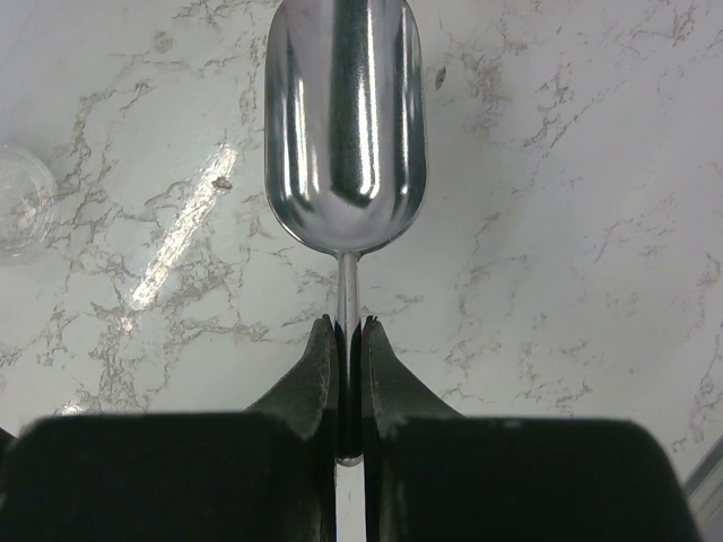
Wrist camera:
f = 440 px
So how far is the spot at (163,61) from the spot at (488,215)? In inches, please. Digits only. 8.9
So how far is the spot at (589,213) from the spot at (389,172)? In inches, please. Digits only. 7.6
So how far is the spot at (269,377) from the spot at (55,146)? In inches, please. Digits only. 8.1
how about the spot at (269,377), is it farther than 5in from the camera yep
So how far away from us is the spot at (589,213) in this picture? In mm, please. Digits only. 273
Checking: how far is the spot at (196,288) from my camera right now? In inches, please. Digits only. 11.4
